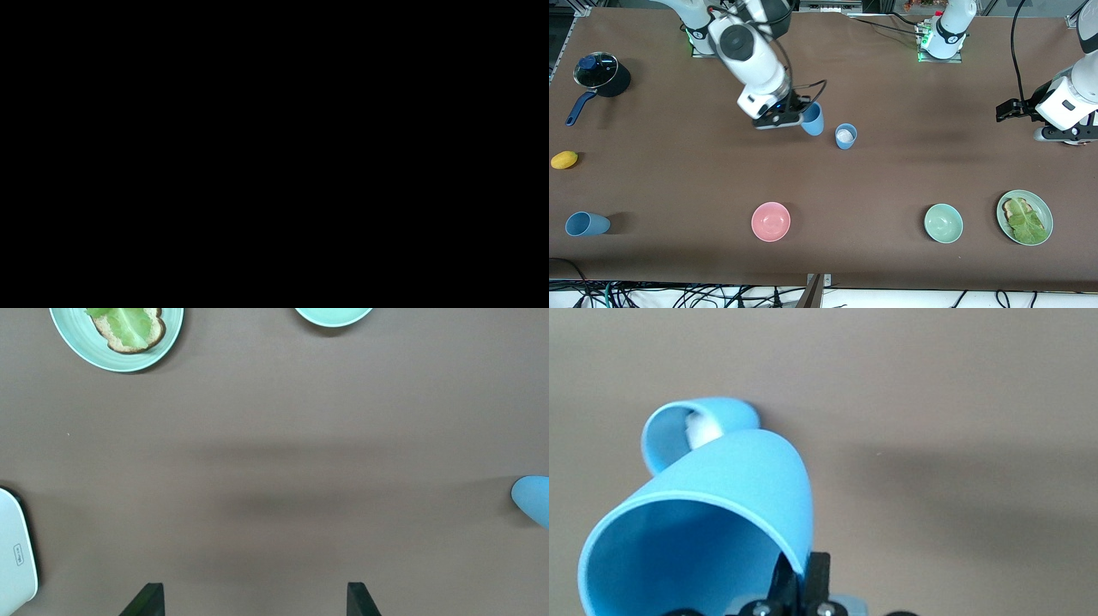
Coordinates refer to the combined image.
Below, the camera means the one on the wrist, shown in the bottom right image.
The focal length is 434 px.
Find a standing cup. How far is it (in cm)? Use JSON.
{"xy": [682, 430], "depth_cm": 41.3}
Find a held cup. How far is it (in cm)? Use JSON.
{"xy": [706, 531], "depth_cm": 21.9}
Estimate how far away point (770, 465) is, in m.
0.18
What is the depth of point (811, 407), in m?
0.44
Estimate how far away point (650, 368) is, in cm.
46.9
